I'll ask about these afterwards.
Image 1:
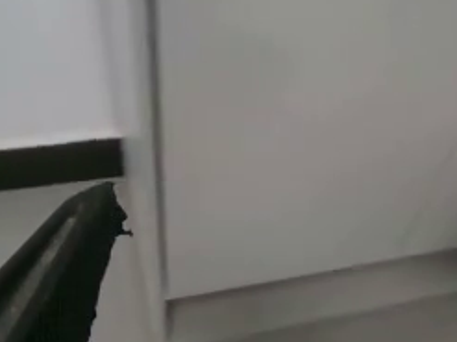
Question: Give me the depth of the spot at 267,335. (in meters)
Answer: 0.599 meters

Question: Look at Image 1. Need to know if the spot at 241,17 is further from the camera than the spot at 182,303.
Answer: No

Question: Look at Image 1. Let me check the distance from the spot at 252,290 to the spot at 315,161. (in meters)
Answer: 0.267 meters

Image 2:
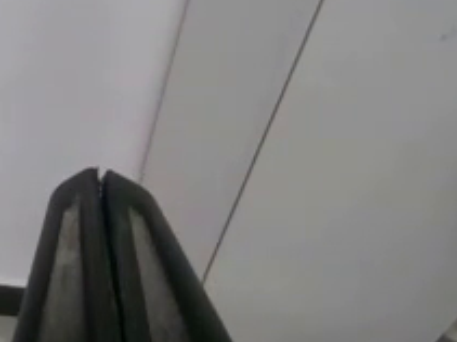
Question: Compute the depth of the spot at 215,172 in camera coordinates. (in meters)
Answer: 0.513 meters

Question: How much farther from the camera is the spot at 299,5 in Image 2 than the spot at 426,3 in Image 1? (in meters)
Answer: 0.092 meters

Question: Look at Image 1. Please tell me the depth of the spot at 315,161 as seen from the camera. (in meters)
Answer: 0.377 meters

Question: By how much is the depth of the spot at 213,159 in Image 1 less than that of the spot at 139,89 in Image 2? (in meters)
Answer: 0.339 meters

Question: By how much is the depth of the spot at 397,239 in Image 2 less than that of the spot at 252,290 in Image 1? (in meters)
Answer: 0.081 meters

